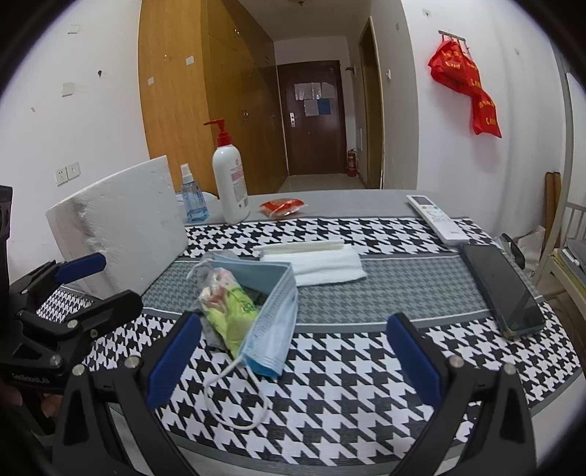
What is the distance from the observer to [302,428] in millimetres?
116

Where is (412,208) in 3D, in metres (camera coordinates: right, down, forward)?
(0.239, -0.083, 0.401)

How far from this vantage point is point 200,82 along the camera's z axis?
106.2cm

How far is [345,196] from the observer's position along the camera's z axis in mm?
481

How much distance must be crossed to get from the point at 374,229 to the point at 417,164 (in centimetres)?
106.6

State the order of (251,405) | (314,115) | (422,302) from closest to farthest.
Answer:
(251,405), (422,302), (314,115)

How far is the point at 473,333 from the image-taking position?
0.151m

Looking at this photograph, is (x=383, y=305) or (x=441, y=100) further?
(x=441, y=100)

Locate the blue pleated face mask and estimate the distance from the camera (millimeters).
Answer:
(274, 329), 172 millimeters

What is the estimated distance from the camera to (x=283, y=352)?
0.539 ft

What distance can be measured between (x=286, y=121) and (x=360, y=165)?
1433 millimetres

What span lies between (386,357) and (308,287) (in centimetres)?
11.5

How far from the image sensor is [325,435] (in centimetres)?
11.0

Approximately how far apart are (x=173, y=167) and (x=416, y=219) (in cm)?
162.2

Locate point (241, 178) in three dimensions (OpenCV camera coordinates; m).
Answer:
(-0.098, -0.134, 0.406)

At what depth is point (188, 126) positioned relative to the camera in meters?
1.234

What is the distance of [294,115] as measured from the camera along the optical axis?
327.9 cm
